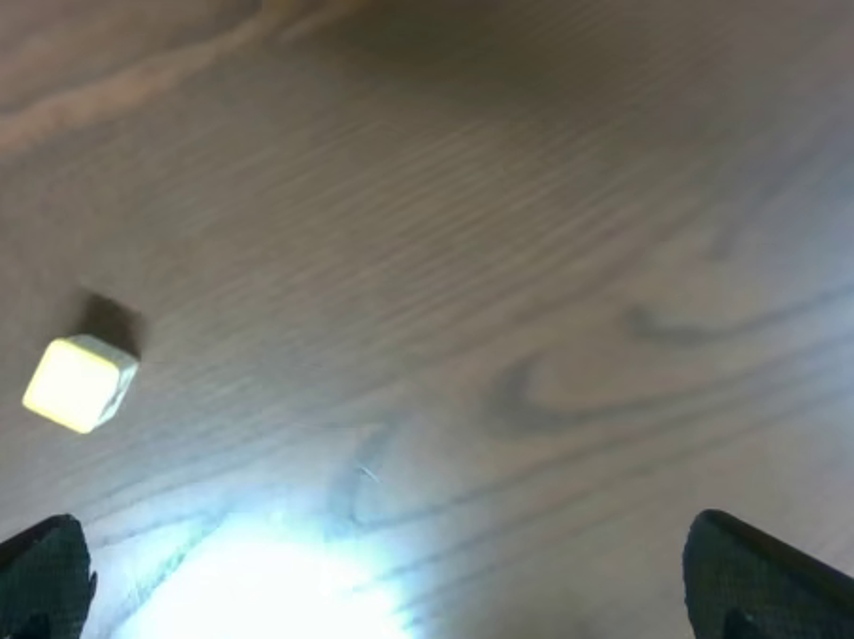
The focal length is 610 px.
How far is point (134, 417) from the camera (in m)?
0.282
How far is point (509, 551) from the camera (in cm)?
30.2
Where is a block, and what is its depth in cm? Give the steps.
Pixel: (78, 385)
Endpoints: (39, 362), (119, 401)
Size in pixels = sqrt((119 - 39)^2 + (401 - 362)^2) = 89 px
Real size: about 3.5 cm
Distance from the camera = focal length * real size / size in pixels = 610 * 3.5 / 89 = 24.0 cm
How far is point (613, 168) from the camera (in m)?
0.292
